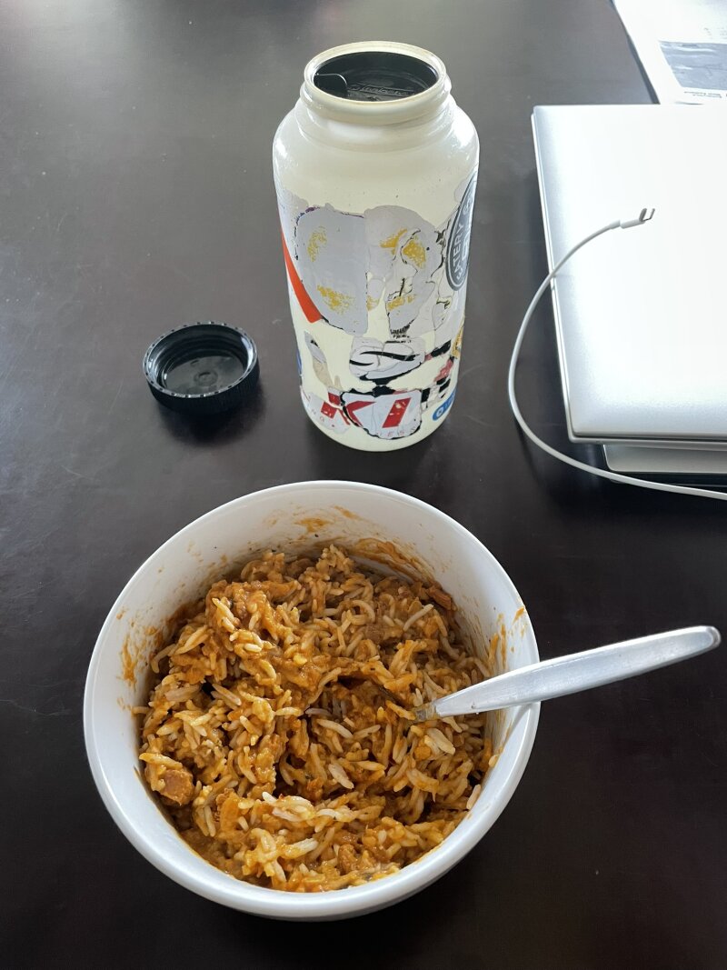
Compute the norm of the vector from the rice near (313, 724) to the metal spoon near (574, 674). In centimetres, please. ~12.6 cm
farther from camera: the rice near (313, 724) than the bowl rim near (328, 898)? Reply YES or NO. YES
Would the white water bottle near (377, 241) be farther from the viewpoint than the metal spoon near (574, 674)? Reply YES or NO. YES
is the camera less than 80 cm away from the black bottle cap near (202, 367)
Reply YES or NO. YES
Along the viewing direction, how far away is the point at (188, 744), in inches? Close to 14.2 in.
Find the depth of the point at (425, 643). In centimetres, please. 39.3 cm.
